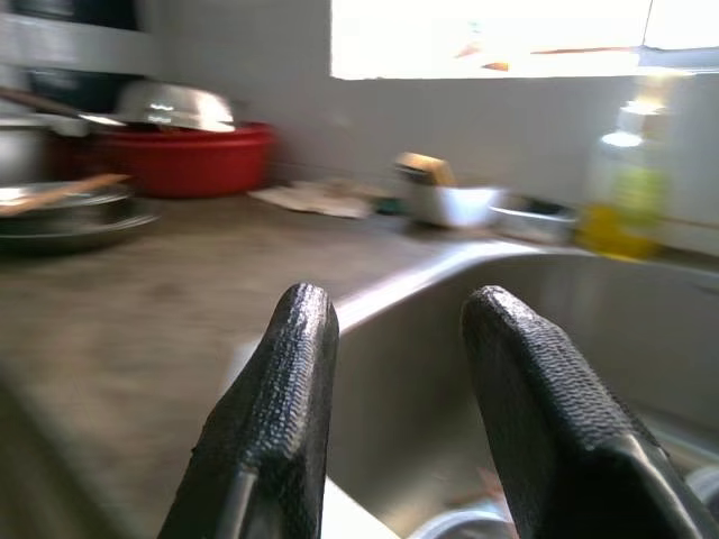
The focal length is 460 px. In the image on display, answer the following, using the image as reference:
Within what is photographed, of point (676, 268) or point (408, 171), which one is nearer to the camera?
point (676, 268)

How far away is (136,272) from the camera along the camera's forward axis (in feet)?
1.381

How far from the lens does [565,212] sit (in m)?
0.551

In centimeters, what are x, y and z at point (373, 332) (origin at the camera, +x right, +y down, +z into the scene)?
(1.2, 5.4, 36.1)

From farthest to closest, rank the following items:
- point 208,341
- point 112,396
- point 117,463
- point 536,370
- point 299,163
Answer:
1. point 299,163
2. point 208,341
3. point 112,396
4. point 117,463
5. point 536,370

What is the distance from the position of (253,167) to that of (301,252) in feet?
1.204

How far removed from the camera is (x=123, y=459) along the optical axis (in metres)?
0.198

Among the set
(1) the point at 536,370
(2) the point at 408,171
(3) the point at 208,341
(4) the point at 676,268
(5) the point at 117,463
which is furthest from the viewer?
(2) the point at 408,171

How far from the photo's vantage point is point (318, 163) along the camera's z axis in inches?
34.08

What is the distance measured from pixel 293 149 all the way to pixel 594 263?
0.598 metres

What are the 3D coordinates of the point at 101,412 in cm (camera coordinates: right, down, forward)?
(-12.8, 7.4, 22.7)

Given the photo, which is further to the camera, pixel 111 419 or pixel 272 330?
pixel 111 419

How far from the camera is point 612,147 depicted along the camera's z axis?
0.479 meters

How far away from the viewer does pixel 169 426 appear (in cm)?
21.9

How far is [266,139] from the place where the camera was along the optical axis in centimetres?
80.4

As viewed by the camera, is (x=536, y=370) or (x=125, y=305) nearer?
(x=536, y=370)

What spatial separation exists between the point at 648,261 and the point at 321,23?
2.107 feet

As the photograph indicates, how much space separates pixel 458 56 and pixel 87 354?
753 mm

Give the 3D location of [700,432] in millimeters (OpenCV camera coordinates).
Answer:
(355, 175, 474)

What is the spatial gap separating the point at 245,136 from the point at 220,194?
0.107 m

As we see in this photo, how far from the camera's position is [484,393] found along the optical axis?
8.9 centimetres

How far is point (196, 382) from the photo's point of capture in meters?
0.255

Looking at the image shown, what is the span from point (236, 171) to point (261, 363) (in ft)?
2.460
